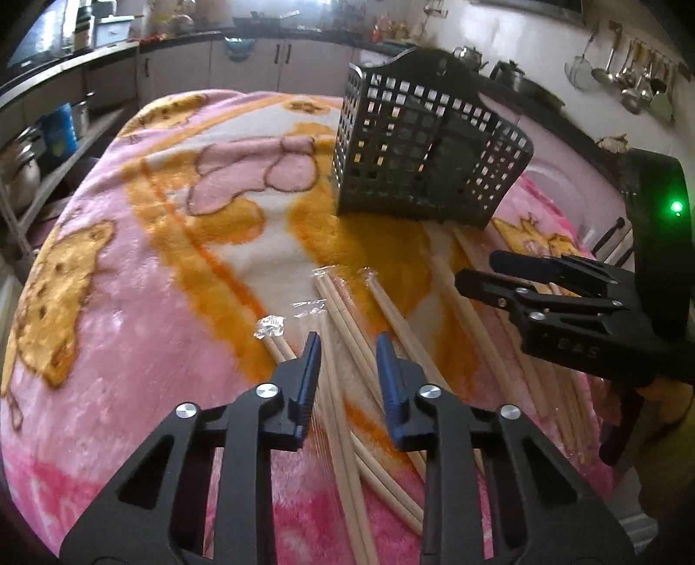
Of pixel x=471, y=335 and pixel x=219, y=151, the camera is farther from pixel x=219, y=151.
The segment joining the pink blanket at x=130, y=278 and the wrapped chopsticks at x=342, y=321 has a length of 6.1 inches.
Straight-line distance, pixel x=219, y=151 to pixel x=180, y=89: 55.4 inches.
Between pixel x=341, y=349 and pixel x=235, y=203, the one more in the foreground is pixel x=341, y=349.
